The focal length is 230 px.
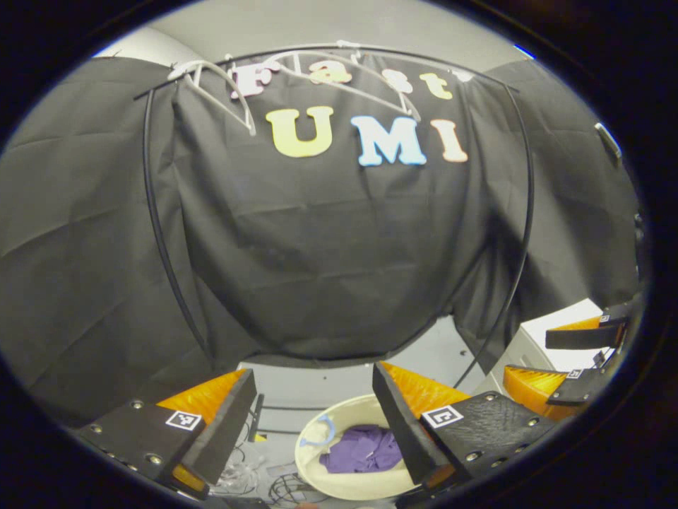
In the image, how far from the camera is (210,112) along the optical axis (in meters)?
0.775

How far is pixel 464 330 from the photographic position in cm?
133.9

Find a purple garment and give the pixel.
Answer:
(363, 450)

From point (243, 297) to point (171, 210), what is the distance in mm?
593

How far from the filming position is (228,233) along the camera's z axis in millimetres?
927

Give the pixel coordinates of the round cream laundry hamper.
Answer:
(348, 485)

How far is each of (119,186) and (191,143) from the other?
425 millimetres

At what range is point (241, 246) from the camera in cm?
94.9

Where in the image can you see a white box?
[537,332]

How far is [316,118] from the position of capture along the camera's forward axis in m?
0.903

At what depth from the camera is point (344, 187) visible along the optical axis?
3.210 feet

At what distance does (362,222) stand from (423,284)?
0.519 meters

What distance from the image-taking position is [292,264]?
1.003m

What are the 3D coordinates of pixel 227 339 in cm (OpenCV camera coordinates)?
(-57.3, 51.3, 100.2)

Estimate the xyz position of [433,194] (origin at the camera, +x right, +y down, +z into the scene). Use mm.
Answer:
(489, -342, 1040)

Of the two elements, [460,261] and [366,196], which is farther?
[460,261]

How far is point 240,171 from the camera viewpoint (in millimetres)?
890

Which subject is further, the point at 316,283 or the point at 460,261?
the point at 460,261

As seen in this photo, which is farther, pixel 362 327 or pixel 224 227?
pixel 362 327

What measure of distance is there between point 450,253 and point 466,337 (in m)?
0.701
